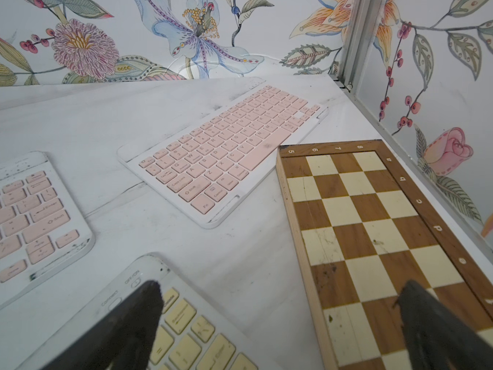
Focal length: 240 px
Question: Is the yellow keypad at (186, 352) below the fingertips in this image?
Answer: Yep.

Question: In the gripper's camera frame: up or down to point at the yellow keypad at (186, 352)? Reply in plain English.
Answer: Direction: down.

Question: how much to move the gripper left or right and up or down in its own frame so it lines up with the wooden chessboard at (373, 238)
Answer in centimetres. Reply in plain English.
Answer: Shift 7.1 centimeters right and 4.8 centimeters down.

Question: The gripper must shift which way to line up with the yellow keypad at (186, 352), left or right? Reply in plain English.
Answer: Left, no doubt.

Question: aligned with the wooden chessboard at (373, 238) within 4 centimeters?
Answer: nope

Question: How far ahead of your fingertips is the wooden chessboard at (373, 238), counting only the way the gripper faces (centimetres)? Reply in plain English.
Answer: 8.0 centimeters in the pointing direction.

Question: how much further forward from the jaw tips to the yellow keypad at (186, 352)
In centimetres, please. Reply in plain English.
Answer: It's 2.2 centimeters.

